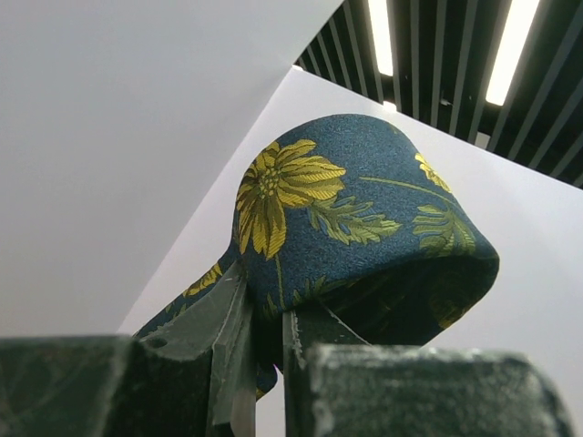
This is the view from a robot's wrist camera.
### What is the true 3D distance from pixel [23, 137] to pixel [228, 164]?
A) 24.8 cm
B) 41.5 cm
B)

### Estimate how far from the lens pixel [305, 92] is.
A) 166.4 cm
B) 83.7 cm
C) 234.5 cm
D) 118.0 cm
B)

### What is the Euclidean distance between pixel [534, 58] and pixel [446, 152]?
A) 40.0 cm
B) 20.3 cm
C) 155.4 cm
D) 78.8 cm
C)

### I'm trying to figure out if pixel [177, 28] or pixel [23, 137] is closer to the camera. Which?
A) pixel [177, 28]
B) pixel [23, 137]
B)

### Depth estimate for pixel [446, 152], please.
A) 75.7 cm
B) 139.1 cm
A)

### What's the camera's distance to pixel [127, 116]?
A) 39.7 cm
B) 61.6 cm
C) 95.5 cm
B)

